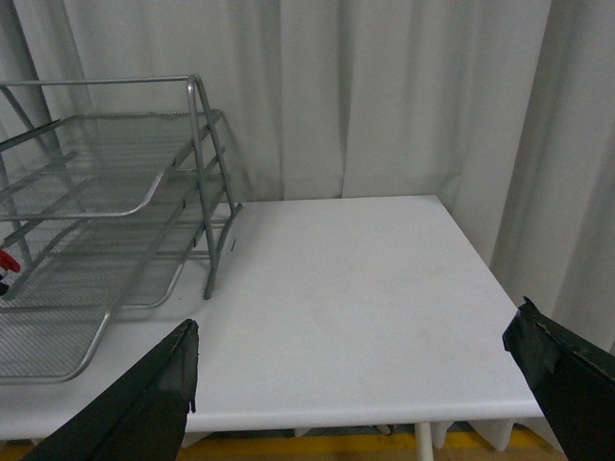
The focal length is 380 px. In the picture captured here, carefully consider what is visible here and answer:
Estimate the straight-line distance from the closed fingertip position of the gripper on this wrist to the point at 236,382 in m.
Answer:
0.336

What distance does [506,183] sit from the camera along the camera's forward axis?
2.239 feet

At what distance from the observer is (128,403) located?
0.228ft

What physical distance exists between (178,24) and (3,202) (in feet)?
1.159

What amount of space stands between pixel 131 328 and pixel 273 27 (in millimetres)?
486

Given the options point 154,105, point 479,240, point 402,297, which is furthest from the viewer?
point 479,240

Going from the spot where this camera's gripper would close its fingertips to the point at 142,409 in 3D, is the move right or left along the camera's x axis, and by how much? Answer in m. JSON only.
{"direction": "left", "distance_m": 0.039}

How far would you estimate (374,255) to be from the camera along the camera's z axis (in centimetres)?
60.3

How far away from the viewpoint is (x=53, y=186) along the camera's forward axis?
0.566m

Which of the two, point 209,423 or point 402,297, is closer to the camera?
point 209,423

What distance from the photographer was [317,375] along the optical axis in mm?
404

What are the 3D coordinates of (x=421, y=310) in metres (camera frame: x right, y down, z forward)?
(0.146, 0.097, 0.491)

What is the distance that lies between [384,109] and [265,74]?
0.214 meters

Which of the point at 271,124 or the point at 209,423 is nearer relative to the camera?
the point at 209,423

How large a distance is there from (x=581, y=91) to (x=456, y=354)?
0.486 m

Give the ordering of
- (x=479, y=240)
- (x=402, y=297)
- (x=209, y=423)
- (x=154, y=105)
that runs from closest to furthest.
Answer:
(x=209, y=423) → (x=402, y=297) → (x=154, y=105) → (x=479, y=240)

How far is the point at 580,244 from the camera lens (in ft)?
2.342

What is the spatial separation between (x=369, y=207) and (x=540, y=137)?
324 mm

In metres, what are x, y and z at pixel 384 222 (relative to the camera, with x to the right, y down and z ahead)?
(0.139, -0.023, 0.692)

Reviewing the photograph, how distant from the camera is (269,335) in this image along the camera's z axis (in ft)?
1.499

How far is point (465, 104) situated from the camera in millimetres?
670

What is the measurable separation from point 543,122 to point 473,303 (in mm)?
375

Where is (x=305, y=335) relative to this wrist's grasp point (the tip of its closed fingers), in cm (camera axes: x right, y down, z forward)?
(-1.1, 9.7, 35.5)

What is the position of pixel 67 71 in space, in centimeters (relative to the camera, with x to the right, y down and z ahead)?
(-37.5, -25.6, 59.2)

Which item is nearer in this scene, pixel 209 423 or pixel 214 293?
pixel 209 423

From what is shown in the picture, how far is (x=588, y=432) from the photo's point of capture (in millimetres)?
76

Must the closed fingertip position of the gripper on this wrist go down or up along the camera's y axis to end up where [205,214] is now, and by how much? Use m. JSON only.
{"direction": "up", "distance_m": 0.051}
